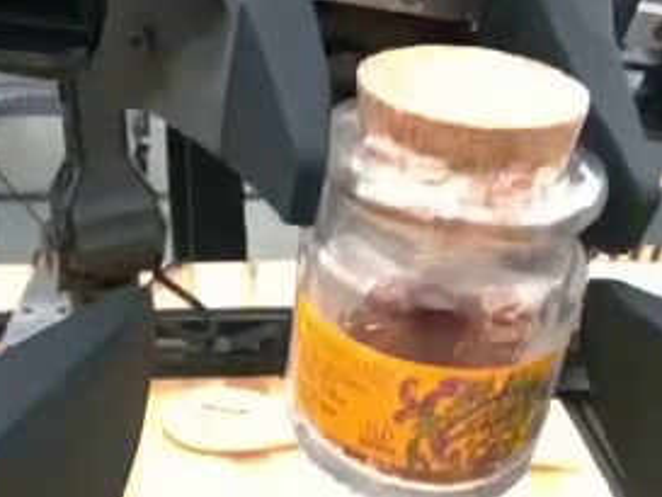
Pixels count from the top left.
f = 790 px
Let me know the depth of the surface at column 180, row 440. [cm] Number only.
57.8
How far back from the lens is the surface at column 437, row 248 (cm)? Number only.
9.6
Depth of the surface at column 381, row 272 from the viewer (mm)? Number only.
99
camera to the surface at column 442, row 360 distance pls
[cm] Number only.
10.2
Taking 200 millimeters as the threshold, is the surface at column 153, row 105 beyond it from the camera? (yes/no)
no
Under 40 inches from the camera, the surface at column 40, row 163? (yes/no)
no
